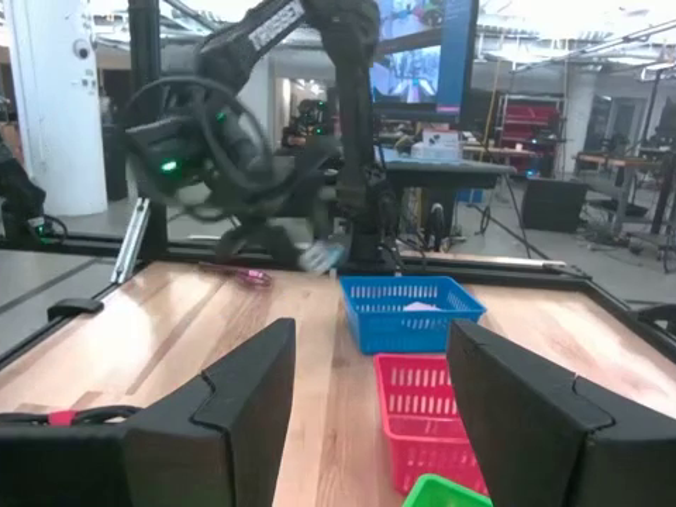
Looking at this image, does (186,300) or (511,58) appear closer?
(186,300)

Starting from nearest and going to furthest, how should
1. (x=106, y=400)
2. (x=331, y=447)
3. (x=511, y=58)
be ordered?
(x=331, y=447), (x=106, y=400), (x=511, y=58)

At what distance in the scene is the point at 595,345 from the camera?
57.7cm

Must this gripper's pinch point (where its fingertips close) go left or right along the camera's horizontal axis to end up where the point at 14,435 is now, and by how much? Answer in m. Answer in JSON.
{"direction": "left", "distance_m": 0.034}

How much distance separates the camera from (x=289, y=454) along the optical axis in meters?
0.36

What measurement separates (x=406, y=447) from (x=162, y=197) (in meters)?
0.35

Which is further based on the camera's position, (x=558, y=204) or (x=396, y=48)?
(x=558, y=204)

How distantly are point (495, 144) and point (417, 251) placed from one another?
11.586 feet

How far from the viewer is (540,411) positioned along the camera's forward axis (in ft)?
0.23

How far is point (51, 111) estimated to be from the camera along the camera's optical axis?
3.18m

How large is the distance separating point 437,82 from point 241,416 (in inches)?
48.25

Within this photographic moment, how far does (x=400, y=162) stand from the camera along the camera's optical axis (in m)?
1.22

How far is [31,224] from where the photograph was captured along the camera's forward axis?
0.75 meters

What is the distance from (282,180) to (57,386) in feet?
0.97

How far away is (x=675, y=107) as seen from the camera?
3.73 meters

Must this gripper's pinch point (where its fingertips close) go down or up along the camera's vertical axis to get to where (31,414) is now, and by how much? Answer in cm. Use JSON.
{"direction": "down", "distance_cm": 10.6}

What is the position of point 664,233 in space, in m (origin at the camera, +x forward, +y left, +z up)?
(3.762, -2.668, 0.167)

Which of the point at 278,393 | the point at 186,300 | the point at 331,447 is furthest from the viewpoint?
the point at 186,300

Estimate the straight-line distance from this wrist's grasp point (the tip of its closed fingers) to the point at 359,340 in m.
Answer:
0.41

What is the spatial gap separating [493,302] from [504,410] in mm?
654

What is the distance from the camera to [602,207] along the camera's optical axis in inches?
157.40

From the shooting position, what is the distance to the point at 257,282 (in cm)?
70.3

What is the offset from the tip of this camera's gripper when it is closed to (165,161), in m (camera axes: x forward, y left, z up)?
(0.345, 0.182, 0.112)

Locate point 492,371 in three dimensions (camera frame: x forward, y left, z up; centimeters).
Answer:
(8.3, -2.8, -2.1)

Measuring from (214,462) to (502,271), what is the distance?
2.663 feet

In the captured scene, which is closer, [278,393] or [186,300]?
[278,393]

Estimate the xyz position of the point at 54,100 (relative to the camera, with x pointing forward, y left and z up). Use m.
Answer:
(3.169, 2.008, 1.081)
